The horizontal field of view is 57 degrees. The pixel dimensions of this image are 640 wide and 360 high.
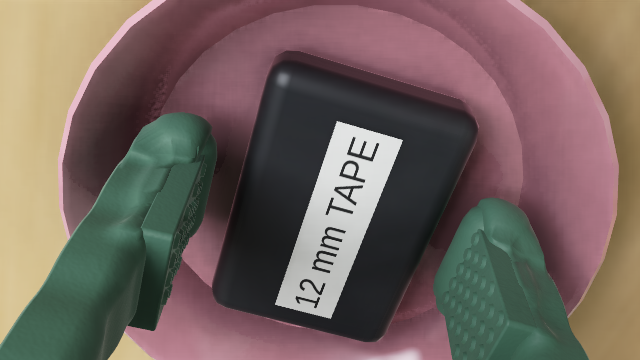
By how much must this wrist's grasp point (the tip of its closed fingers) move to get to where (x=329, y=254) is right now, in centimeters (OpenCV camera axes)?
(0.0, 0.9, -0.1)

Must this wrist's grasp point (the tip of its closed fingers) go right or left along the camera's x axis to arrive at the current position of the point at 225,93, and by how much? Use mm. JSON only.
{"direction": "left", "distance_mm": 24}

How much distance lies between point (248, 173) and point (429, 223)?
0.041 m

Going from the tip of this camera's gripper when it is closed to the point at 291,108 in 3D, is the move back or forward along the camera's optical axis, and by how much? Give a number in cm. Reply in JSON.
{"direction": "back", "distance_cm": 1.7}

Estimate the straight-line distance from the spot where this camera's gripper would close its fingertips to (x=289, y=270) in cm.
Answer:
1.6

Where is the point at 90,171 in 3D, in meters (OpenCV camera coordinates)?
(-0.050, -0.002, 0.129)

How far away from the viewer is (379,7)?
123 millimetres

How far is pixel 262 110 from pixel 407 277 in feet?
0.171

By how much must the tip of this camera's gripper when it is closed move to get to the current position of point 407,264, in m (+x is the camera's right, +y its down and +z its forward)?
(0.017, 0.011, 0.000)

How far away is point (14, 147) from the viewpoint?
0.483 ft

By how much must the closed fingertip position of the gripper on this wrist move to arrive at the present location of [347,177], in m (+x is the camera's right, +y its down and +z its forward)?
(0.003, -0.009, -0.011)

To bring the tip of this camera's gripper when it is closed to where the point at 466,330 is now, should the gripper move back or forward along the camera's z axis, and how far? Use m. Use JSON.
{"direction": "back", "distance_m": 0.018}

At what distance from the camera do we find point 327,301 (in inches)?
5.56

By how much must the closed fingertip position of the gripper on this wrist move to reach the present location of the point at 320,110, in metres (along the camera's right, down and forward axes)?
(-0.003, -0.022, -0.017)

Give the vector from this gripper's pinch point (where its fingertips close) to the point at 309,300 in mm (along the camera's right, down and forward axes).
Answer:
(-5, 21, 6)

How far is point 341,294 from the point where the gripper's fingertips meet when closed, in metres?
0.020

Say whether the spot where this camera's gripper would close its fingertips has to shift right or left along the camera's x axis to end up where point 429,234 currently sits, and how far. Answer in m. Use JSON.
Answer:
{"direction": "right", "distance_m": 0.022}

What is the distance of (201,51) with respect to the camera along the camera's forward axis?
129 millimetres

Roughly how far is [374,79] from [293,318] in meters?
0.062

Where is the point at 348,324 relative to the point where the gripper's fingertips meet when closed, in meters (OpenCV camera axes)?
(0.004, 0.027, 0.009)
